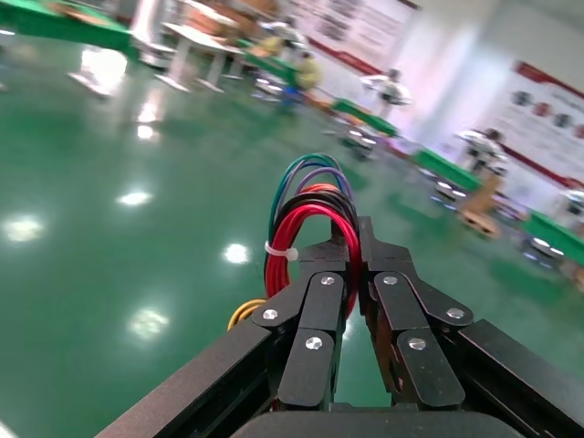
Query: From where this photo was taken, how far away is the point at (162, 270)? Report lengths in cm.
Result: The camera is 215.0 cm from the point at (162, 270).
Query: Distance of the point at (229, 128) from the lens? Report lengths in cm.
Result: That's 438.4 cm.
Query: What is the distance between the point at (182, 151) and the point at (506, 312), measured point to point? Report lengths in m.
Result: Looks like 2.882 m.
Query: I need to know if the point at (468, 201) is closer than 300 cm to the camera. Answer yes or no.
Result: no
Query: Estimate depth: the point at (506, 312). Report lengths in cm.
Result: I'd say 278.8 cm.
